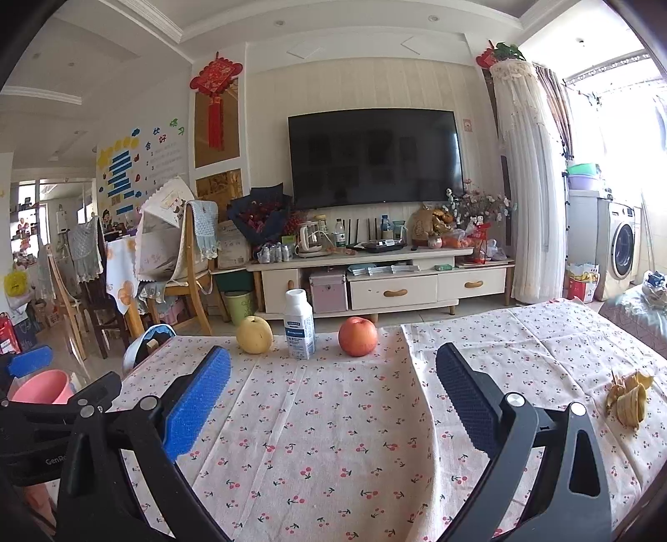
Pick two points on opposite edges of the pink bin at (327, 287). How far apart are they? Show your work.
Physical size ~ 25.7 cm
Edge pixels: (326, 270), (331, 311)
Apparent size = sqrt((331 - 326)**2 + (311 - 270)**2) = 41 px
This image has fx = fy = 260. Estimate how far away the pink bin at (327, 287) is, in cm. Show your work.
Distance from the camera = focal length * physical size / apparent size = 260 * 25.7 / 41 = 163.0 cm
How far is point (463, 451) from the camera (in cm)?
22.8
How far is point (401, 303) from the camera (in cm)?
158.0
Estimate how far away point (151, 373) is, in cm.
42.8
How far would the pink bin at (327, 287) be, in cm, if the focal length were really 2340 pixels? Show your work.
Distance from the camera = focal length * physical size / apparent size = 2340 * 25.7 / 41 = 1466.8 cm
